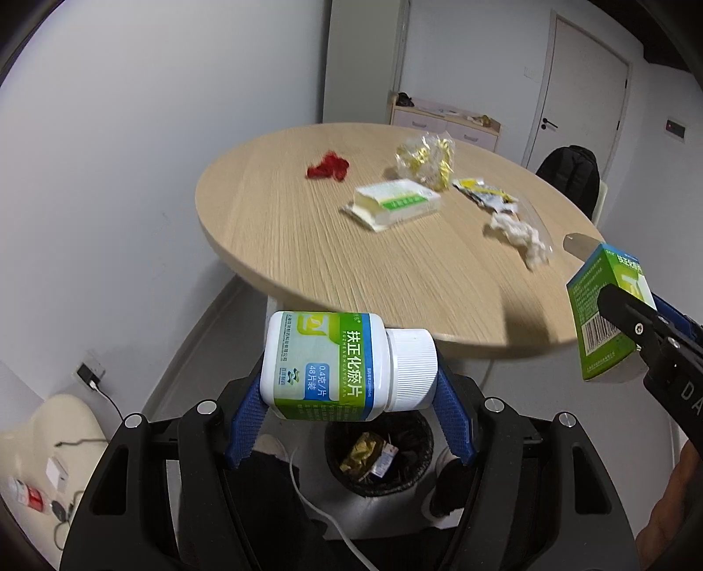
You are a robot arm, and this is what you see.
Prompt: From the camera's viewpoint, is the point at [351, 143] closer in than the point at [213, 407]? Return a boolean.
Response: false

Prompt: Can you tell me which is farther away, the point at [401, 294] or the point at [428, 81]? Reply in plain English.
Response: From the camera's viewpoint, the farther of the point at [401, 294] and the point at [428, 81] is the point at [428, 81].

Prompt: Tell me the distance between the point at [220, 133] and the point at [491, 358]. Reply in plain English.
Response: The vector from the point at [220, 133] to the point at [491, 358] has a length of 0.984 meters.

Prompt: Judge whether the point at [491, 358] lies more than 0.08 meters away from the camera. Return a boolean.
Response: true

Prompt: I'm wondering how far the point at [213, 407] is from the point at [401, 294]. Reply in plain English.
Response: The distance from the point at [401, 294] to the point at [213, 407] is 0.160 meters.

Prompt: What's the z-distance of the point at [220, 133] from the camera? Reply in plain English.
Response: The point at [220, 133] is at a depth of 0.741 meters.

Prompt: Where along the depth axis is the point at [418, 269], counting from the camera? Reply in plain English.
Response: The point at [418, 269] lies at roughly 0.228 meters from the camera.

